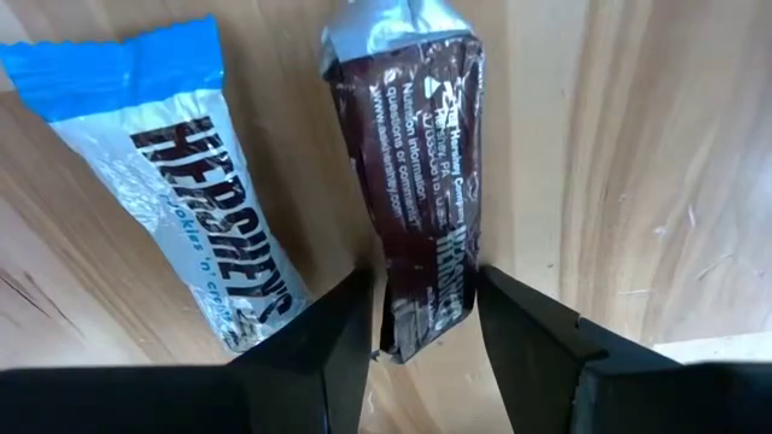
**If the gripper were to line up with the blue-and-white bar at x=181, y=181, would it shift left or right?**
left

